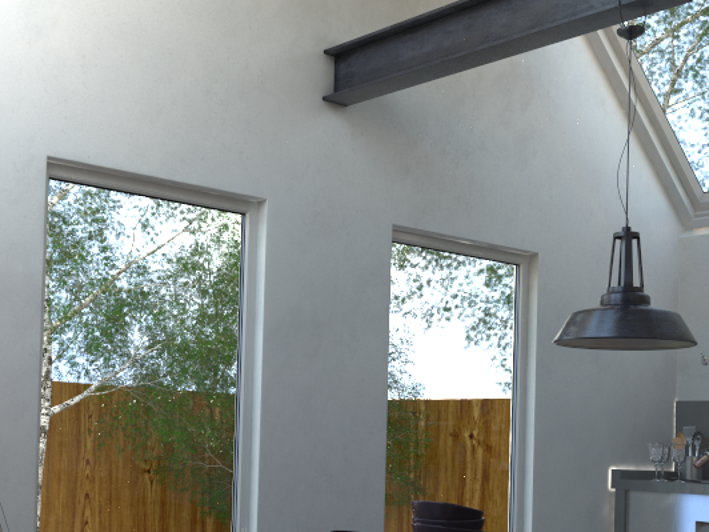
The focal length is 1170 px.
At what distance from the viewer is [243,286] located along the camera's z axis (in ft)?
15.3

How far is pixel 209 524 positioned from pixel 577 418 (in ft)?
7.32

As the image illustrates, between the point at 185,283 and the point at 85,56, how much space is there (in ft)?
3.00

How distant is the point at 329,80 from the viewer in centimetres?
498

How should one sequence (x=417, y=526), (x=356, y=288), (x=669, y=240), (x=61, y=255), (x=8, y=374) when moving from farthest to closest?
(x=669, y=240) → (x=356, y=288) → (x=61, y=255) → (x=8, y=374) → (x=417, y=526)

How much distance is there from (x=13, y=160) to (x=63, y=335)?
635mm

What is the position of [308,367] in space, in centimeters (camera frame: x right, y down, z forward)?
(-19, 41, 475)

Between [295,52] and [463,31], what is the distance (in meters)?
0.73

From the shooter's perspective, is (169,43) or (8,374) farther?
(169,43)

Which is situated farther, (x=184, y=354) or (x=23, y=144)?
(x=184, y=354)

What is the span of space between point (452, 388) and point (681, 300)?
177 centimetres

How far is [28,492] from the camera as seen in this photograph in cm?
383

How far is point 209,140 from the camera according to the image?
178 inches

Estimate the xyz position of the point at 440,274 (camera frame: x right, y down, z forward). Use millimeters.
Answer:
(387, 43, 5443)

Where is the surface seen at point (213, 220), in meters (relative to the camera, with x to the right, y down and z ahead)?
(-0.55, -0.18, 4.61)

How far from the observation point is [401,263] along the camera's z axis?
528 centimetres

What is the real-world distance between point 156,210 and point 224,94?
1.76 feet

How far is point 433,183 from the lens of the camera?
5356 millimetres

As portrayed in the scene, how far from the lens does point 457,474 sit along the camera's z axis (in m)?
5.41

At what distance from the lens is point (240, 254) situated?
4.69 m

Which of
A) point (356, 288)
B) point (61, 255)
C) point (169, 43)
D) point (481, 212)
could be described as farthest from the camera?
point (481, 212)

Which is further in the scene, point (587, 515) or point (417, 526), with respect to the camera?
point (587, 515)

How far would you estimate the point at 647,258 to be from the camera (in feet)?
21.1
